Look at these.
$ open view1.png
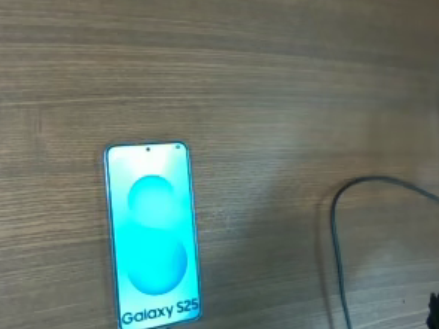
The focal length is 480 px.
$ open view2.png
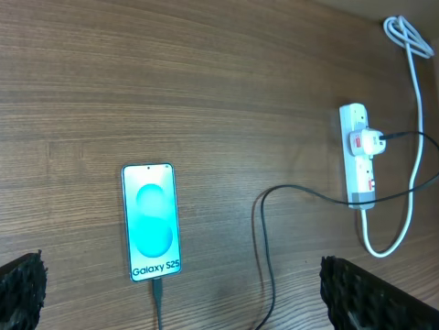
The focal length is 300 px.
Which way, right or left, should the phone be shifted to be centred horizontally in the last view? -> right
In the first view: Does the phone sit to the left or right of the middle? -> left
